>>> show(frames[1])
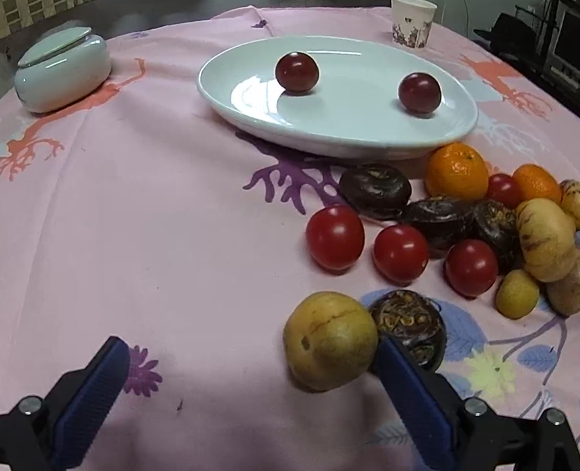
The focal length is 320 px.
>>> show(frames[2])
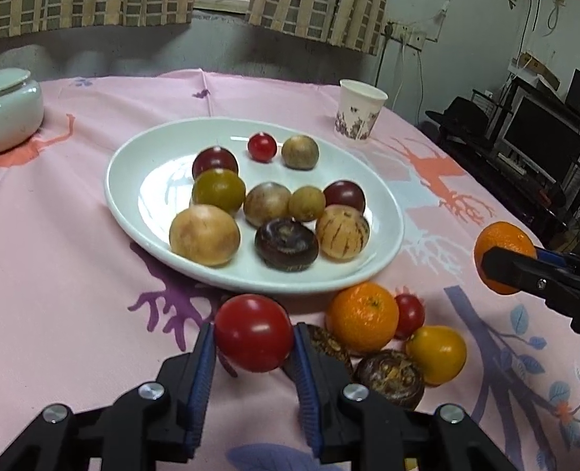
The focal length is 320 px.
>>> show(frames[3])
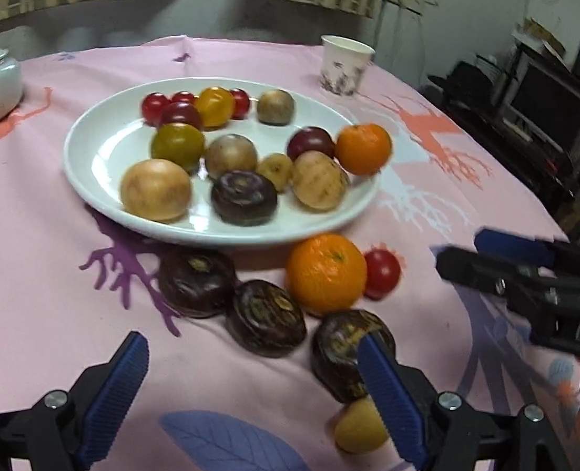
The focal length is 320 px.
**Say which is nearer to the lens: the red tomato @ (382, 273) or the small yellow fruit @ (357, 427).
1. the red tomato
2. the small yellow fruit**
2.

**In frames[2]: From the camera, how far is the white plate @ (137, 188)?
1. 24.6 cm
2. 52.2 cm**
1.

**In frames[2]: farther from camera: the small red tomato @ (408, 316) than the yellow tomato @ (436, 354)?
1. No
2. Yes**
2.

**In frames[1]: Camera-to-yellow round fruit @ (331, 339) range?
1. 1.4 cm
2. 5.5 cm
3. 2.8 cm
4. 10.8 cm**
4.

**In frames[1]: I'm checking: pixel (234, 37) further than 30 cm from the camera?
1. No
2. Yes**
2.

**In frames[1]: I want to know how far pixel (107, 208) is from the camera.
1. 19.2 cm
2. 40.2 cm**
1.

